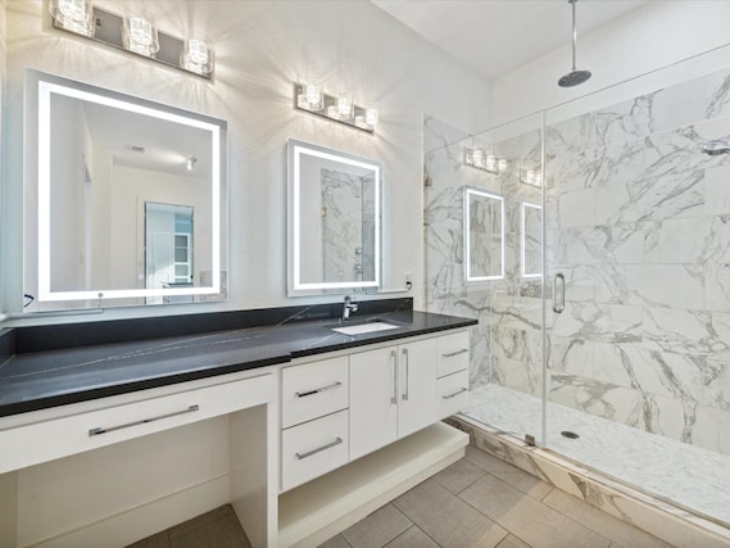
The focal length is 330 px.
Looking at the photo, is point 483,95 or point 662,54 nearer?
point 662,54

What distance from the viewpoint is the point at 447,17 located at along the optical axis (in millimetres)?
2361

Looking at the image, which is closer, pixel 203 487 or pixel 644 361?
pixel 203 487

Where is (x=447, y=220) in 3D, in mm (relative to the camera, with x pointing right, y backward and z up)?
(698, -2736, 453)

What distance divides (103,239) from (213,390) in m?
0.87

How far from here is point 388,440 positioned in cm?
164

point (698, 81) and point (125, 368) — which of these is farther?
point (698, 81)

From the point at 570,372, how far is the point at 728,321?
1008 millimetres

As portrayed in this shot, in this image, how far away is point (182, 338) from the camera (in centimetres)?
152

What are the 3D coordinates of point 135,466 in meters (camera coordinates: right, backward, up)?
(-0.99, -1.45, -0.83)

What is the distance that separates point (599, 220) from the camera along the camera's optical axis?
2512mm

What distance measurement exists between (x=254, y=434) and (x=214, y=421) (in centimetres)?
39

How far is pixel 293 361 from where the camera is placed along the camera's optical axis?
132 cm

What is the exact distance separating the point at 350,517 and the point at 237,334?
3.33ft

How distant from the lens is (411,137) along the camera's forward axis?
8.28 feet

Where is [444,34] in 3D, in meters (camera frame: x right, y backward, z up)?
(0.63, -2.53, 1.87)

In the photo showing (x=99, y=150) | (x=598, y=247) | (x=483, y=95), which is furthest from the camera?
(x=483, y=95)

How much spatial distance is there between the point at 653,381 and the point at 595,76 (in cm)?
231

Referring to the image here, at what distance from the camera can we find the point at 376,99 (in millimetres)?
2319

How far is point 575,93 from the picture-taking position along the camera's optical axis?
2612mm

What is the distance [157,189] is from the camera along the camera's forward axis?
155cm

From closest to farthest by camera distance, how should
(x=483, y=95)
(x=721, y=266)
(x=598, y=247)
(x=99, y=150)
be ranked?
(x=99, y=150), (x=721, y=266), (x=598, y=247), (x=483, y=95)

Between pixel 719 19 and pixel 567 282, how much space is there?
184 centimetres
